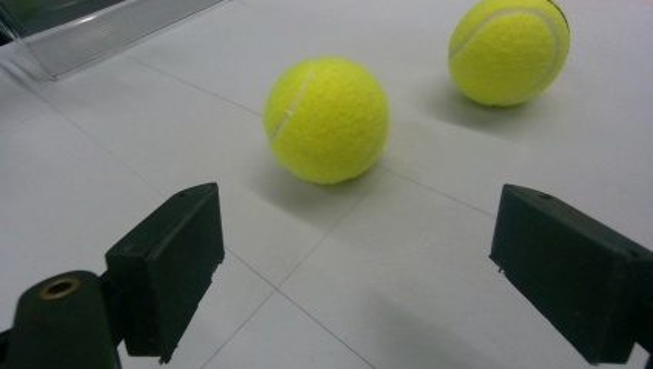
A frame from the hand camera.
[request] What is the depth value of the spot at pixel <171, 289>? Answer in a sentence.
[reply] Along the camera's viewing axis, the spot at pixel <171, 289> is 6.9 cm out.
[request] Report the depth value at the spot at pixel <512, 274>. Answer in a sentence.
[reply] Measured from the camera, the spot at pixel <512, 274> is 8.4 cm away.
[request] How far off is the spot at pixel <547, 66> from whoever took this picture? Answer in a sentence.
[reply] In this image, the depth of the spot at pixel <547, 66> is roughly 18.5 cm.
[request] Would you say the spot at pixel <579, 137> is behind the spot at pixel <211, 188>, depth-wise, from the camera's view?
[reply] yes
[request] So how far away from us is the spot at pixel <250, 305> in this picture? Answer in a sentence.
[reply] The scene depth at the spot at pixel <250, 305> is 15.2 cm.
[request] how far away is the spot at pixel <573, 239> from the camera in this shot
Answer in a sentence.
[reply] The range from the camera to the spot at pixel <573, 239> is 6.5 cm.
